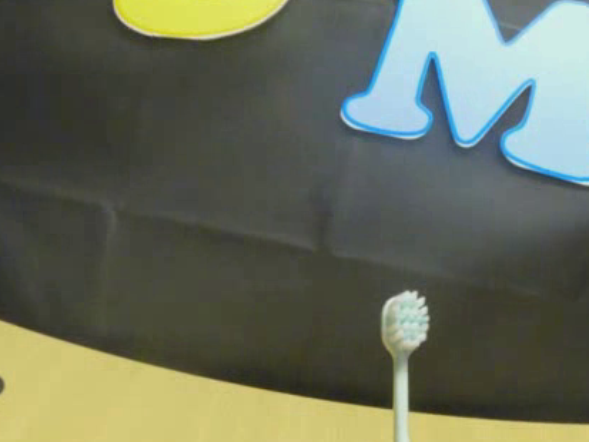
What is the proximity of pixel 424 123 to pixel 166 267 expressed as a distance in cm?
45.5

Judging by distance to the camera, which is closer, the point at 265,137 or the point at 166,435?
the point at 166,435

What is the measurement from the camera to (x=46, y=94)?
0.676 meters

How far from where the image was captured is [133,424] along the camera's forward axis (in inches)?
18.56

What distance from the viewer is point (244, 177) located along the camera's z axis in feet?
2.164

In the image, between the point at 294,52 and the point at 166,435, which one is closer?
the point at 166,435

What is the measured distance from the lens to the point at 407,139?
0.627 metres

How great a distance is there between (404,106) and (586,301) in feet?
1.552

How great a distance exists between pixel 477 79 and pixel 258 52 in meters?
0.319

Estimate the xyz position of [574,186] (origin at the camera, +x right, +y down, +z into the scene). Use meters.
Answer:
(0.424, -0.075, 0.609)

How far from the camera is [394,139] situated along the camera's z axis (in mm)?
630

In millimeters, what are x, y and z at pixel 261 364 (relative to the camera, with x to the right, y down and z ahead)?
(-61, 259, 707)

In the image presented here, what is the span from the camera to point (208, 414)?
521 millimetres

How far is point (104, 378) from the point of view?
55.3 cm

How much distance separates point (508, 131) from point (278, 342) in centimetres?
51.0

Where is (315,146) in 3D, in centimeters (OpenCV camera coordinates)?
(2.7, -12.1, 64.3)

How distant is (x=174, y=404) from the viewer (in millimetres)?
530

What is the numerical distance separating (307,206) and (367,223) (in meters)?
0.091

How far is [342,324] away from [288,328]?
85 mm

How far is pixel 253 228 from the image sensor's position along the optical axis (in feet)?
2.199
